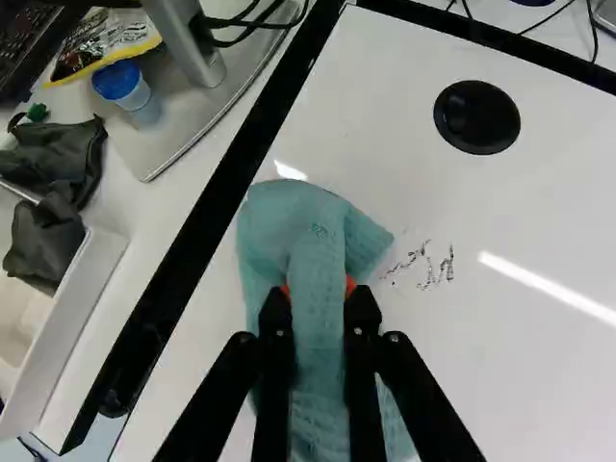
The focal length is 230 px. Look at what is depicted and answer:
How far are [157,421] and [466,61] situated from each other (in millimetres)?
469

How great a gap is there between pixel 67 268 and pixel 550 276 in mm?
467

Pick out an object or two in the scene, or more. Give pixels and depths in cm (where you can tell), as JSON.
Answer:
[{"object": "green towel", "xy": [313, 236]}, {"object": "black round cap", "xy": [476, 116], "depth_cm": 23.5}]

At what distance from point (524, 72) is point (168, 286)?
1.537 ft

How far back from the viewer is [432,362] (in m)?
0.193

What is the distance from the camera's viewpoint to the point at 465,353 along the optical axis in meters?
0.193

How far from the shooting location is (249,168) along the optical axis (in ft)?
0.949

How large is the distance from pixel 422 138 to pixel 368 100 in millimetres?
70

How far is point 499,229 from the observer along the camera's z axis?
0.212 metres

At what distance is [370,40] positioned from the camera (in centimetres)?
26.0

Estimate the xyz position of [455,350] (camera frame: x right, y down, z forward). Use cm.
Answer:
(11.9, 9.5, 19.3)

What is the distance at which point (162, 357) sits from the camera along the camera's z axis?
0.656ft

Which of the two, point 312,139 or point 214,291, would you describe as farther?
point 312,139

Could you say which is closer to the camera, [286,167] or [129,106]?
[286,167]

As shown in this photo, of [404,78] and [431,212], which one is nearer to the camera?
[431,212]

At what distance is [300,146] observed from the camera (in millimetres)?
237

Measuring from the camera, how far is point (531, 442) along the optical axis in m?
0.177

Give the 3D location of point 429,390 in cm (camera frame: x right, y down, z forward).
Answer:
(4.8, 6.4, 9.6)
